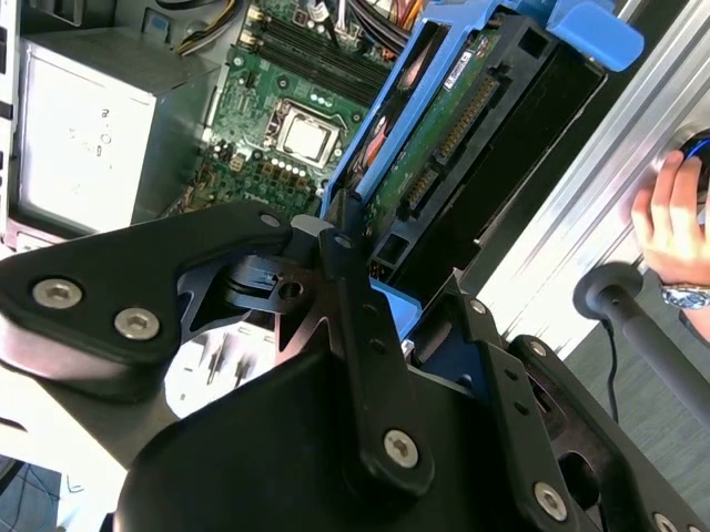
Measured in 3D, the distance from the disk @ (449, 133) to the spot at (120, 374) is 9.2 cm.
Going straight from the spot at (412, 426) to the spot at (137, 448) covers 4.0 cm.
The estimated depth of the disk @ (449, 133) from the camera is 11.4 cm.
